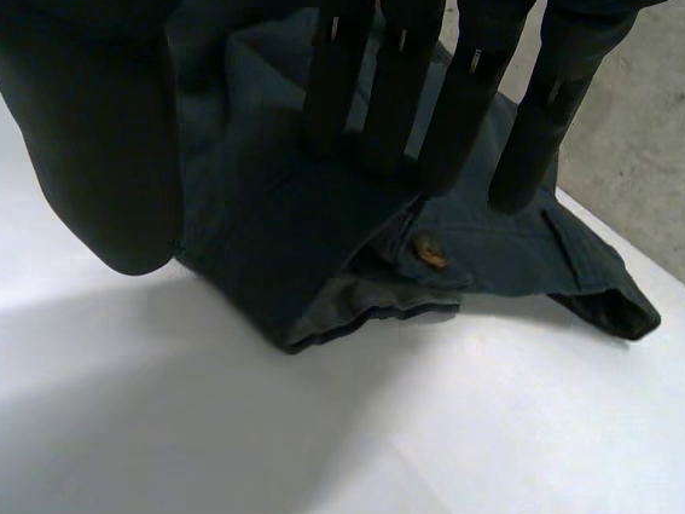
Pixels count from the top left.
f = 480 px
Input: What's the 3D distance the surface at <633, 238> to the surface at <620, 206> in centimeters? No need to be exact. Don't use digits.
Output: Four centimetres.
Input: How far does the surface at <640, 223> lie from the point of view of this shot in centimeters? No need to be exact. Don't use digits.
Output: Fifty-six centimetres.
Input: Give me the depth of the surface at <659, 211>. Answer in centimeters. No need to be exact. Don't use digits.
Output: Fifty-five centimetres.
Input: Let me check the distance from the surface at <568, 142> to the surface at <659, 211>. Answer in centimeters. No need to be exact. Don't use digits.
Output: Thirteen centimetres.
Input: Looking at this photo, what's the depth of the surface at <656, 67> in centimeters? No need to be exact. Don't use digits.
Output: Fifty-three centimetres.
